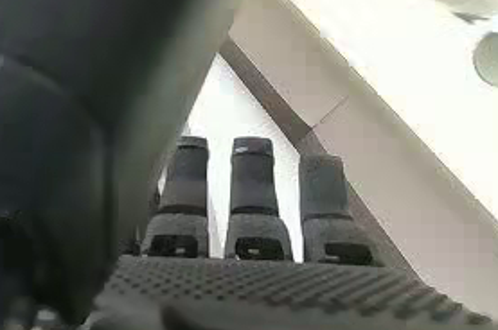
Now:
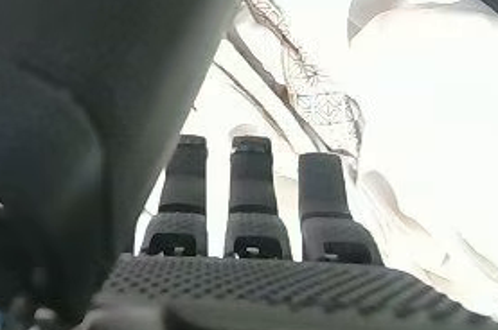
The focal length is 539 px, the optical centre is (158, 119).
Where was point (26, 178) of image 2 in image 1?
on the gripper
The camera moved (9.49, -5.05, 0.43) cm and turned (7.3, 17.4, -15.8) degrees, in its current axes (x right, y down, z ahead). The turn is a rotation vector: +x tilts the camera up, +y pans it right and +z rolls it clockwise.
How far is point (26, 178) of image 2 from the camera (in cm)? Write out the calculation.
Same point in image 1: it moves with the camera, so can't triangulate
Depth by eye: about 5.0 cm
